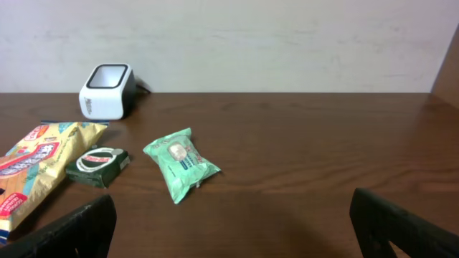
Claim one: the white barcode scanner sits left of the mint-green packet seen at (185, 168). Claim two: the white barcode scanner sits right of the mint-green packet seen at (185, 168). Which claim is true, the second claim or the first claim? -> The first claim.
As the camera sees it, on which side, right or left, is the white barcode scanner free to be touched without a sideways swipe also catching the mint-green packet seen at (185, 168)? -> Left.
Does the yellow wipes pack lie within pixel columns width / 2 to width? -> No.
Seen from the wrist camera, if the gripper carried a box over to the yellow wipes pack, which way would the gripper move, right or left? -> Left.
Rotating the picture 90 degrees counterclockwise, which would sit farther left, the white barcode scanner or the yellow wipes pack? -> The white barcode scanner.
